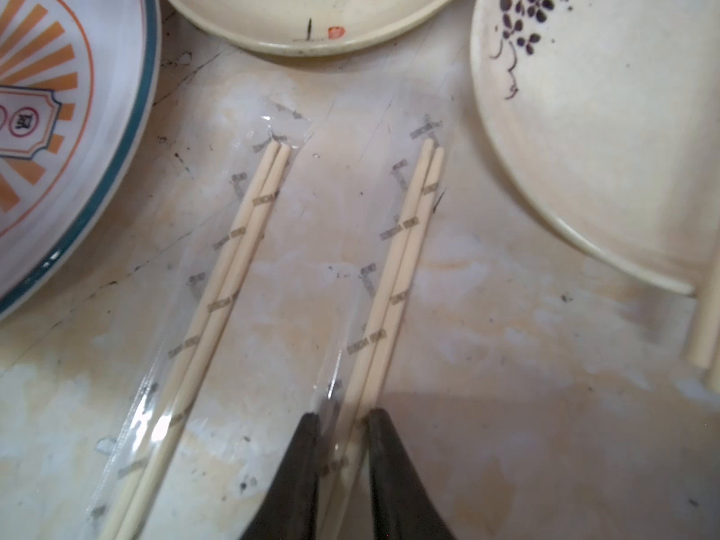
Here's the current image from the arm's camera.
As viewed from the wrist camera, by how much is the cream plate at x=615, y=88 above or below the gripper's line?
up: 93 mm

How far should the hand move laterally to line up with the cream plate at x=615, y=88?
right: 105 mm

